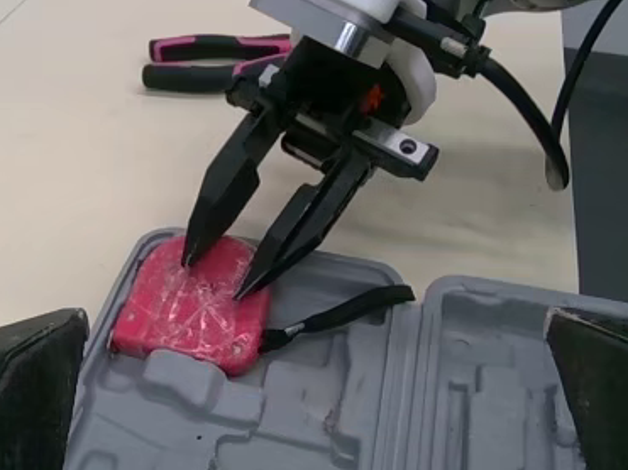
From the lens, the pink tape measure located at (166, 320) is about 10 inches away.
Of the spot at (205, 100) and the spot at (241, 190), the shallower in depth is the spot at (241, 190).
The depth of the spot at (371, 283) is 11 inches.
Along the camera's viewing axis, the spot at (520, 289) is 11 inches out.
